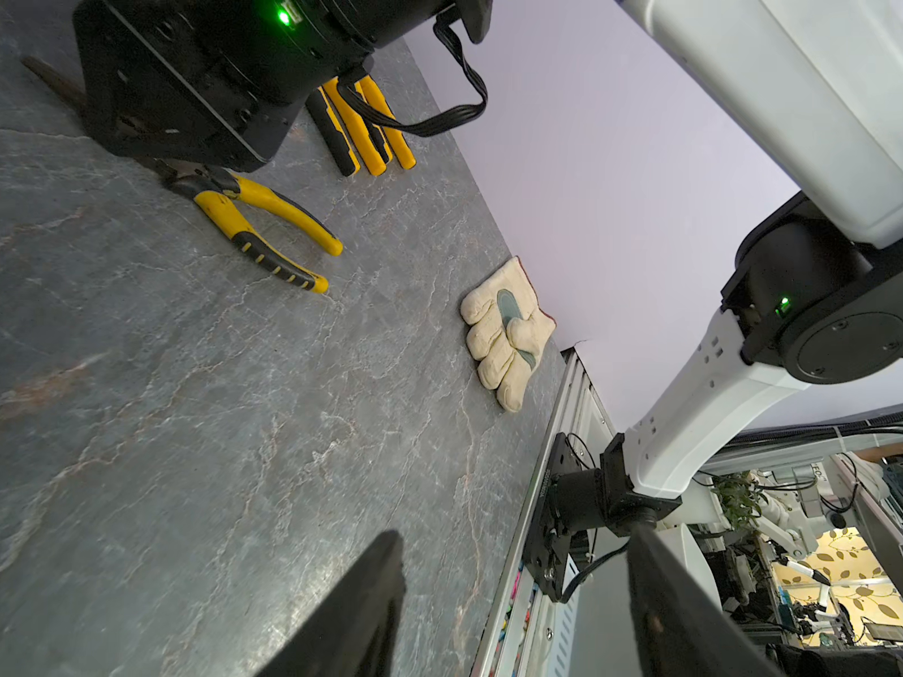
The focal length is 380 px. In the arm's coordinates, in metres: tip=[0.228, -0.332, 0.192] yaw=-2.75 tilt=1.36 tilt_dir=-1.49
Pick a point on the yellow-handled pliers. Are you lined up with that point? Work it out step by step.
Yellow-handled pliers: at (223, 217)
Spot straight below the gripper: (190, 613)
Error right in the image ≈ -0.081 m (measured parallel to the ground, though from here the point appears right of the landing spot)
Error up in the image ≈ 0.179 m
Image right, in the arm's axes = (cos(yaw), sin(yaw)) = (cos(-2.75), sin(-2.75)) = (-0.924, -0.382)
Image up, in the arm's axes = (-sin(yaw), cos(yaw)) = (0.382, -0.924)
Move = error right × image right + error up × image up = -0.081 × (-0.924, -0.382) + 0.179 × (0.382, -0.924) = (0.143, -0.134) m
Target = tip + move = (0.228, -0.332) + (0.143, -0.134) = (0.371, -0.466) m
Distance to move = √(0.143² + (-0.134)²) = 0.196 m
Lined up (within 0.02 m)? 0.196 ≥ 0.02, so no
